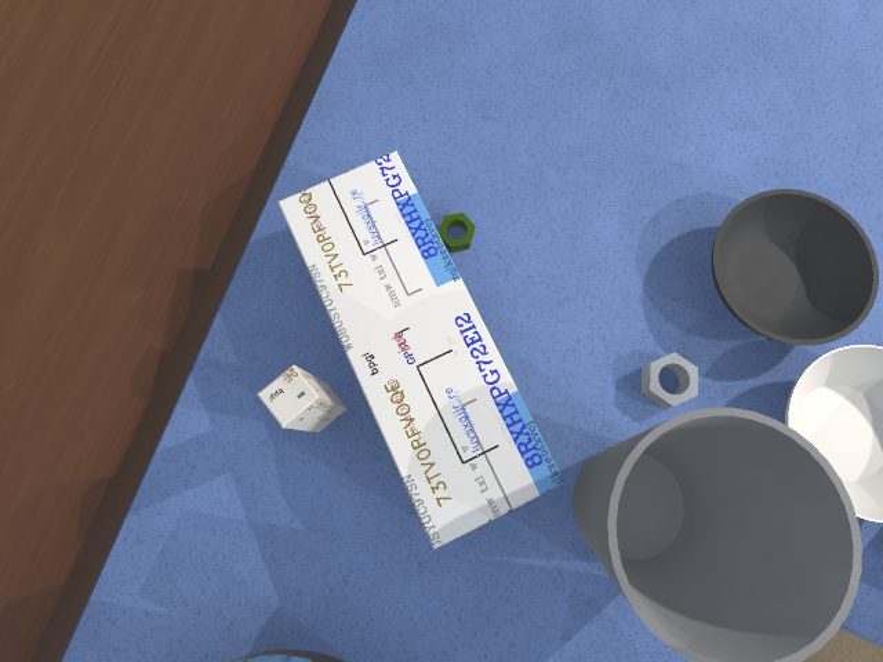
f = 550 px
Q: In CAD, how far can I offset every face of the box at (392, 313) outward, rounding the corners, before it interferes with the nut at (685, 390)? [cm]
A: 7.1cm.
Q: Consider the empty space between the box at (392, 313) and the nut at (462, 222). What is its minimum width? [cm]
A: 0.7cm.
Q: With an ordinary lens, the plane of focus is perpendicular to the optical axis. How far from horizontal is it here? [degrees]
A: 12°.
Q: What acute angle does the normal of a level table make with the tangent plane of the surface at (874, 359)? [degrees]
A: 30°.
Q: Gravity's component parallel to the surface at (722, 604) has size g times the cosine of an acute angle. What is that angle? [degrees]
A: 7°.
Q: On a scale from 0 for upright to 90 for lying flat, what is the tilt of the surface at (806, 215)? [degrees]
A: 31°.
